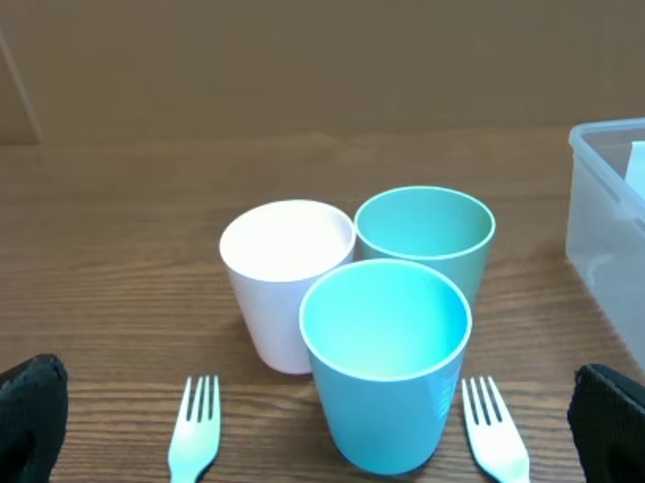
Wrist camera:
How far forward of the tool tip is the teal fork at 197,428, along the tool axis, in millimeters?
121
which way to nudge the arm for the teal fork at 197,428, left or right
left
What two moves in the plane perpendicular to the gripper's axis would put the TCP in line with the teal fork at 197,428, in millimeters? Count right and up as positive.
-67, -158
